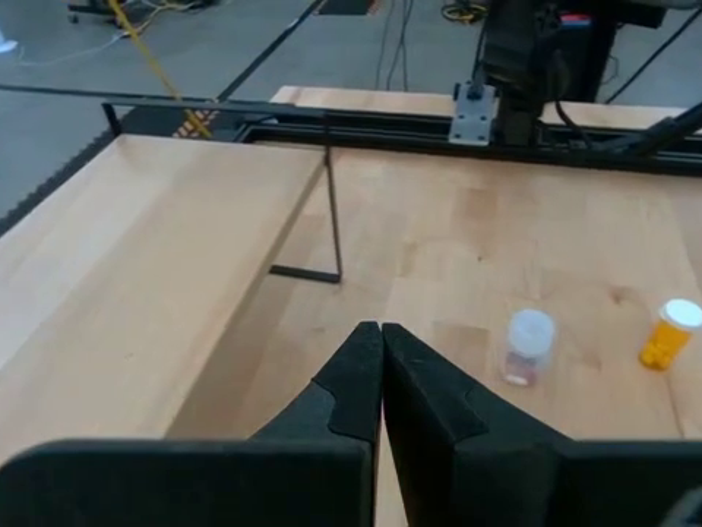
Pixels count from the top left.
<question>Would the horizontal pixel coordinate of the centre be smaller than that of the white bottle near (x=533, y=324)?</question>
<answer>yes</answer>
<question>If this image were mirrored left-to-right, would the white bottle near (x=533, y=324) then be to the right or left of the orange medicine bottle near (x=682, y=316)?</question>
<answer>right</answer>
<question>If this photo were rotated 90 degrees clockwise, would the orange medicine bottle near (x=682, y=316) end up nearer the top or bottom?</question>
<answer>bottom</answer>
